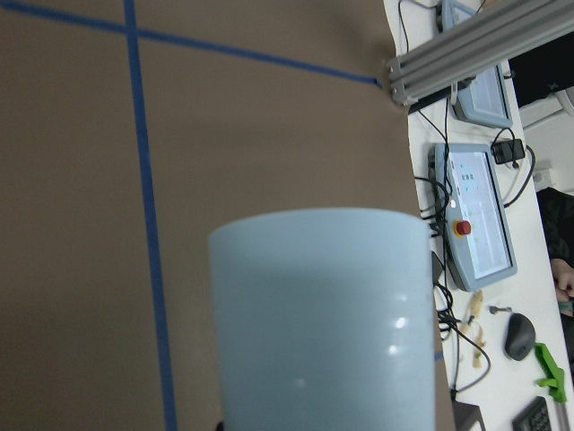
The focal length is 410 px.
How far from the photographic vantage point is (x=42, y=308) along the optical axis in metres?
0.30

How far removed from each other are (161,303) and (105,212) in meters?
0.09

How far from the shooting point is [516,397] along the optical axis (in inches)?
34.93

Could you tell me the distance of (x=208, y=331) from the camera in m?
0.38

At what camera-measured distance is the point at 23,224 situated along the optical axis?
1.007ft

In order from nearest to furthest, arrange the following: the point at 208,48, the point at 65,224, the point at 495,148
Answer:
1. the point at 65,224
2. the point at 208,48
3. the point at 495,148

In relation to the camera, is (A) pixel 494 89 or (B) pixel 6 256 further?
(A) pixel 494 89

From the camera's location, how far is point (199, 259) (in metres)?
0.39

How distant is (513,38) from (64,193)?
0.50 metres

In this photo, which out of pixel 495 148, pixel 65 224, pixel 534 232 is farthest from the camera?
pixel 534 232

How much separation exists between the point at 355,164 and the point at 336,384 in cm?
45.9

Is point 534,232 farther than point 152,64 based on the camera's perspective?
Yes

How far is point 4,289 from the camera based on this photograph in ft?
0.96

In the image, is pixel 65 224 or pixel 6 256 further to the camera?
pixel 65 224

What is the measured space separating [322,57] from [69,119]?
0.32 m

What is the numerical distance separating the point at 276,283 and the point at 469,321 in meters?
0.82

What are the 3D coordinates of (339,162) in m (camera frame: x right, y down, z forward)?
(0.065, -0.064, 0.523)

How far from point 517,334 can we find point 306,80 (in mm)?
740

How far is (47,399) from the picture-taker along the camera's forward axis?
298 millimetres

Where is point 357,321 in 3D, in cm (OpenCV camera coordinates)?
(1.7, 2.6, 10.2)

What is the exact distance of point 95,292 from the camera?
32.9 cm

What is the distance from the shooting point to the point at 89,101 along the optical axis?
0.35 metres

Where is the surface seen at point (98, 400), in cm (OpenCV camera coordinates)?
(-14.6, 14.3, 31.8)
